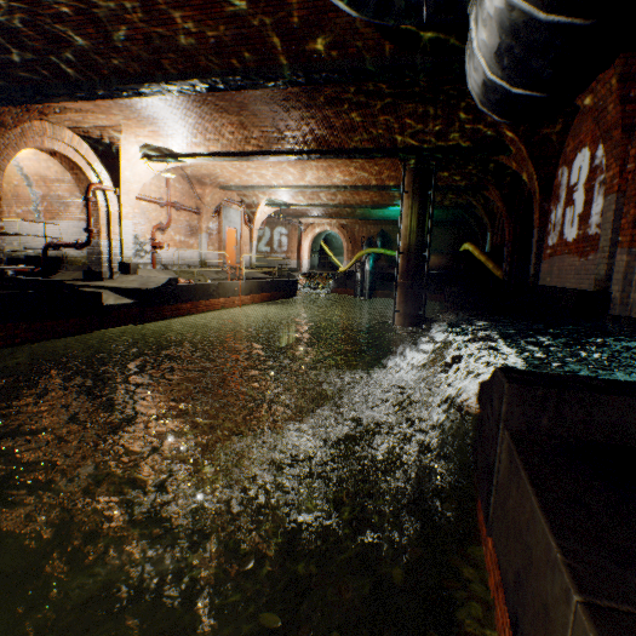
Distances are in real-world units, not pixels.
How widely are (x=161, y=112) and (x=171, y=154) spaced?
9.89ft

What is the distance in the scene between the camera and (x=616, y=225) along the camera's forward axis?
589 centimetres

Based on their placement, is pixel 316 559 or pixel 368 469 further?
pixel 368 469

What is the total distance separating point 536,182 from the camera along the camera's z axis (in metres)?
10.3

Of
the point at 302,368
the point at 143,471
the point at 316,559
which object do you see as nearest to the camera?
the point at 316,559

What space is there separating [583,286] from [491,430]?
647 cm

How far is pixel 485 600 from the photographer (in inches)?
95.5

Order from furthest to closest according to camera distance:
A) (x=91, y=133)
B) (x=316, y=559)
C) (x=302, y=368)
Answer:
(x=302, y=368) > (x=91, y=133) > (x=316, y=559)

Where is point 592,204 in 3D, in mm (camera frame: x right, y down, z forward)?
(5312, -2184, 7270)

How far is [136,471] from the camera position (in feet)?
36.0

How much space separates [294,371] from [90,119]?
14565 millimetres

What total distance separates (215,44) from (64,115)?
276 inches

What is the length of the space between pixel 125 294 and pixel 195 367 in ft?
13.9

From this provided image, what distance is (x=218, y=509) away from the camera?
9.77 m

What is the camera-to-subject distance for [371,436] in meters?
13.8

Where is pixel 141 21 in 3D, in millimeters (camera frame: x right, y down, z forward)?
(-2845, -4795, 6602)

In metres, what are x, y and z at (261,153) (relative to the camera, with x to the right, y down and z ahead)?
(-1.79, -5.25, 12.70)

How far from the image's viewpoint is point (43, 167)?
14655 mm

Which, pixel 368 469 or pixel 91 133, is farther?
pixel 91 133

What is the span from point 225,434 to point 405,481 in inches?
265

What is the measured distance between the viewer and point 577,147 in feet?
27.9

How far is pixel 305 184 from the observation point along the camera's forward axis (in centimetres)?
1742

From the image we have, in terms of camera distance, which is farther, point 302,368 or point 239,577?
point 302,368
